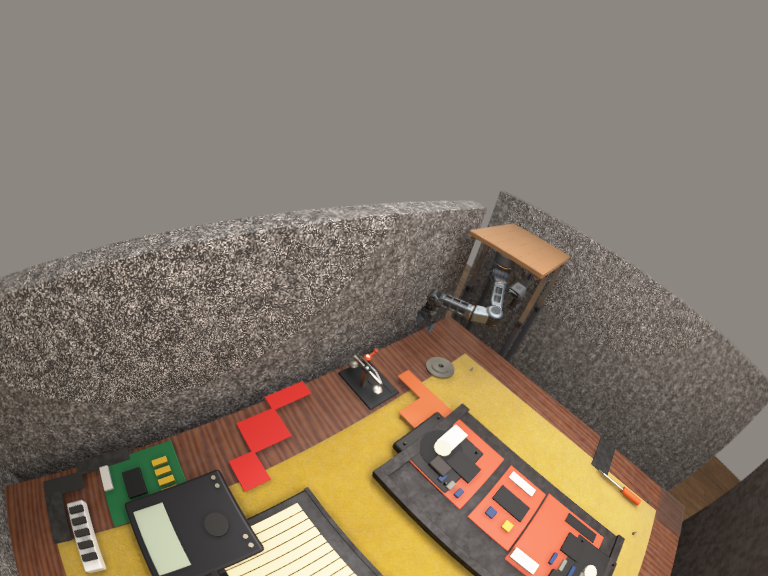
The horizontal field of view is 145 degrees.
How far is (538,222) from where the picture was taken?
2.32m

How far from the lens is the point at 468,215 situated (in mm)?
2054

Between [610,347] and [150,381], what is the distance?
122.58 inches

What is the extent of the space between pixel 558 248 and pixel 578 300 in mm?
472

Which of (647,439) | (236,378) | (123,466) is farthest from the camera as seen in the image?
(647,439)

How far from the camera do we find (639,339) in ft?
5.95

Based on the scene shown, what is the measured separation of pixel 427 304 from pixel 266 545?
146.9cm

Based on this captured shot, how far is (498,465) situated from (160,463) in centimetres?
161.7

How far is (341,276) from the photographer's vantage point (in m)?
1.54

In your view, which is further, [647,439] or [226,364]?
[647,439]

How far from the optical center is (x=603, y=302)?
6.627 ft

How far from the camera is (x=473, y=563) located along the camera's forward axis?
0.84 metres

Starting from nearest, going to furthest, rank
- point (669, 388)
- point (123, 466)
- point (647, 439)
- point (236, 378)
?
point (123, 466)
point (236, 378)
point (669, 388)
point (647, 439)

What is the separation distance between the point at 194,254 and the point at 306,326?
29.75 inches

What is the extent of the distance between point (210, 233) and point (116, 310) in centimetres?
47.1

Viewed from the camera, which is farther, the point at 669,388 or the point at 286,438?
the point at 669,388

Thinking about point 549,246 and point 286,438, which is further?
point 549,246

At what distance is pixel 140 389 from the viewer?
1002 mm

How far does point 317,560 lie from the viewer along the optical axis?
781mm

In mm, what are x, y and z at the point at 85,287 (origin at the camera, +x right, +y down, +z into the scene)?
(-1004, -2, 667)

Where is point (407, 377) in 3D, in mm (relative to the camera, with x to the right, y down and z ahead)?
(138, 526, 1725)

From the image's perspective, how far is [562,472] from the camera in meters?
1.31

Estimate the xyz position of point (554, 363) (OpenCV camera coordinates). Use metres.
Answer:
(1.589, 0.704, 2.459)
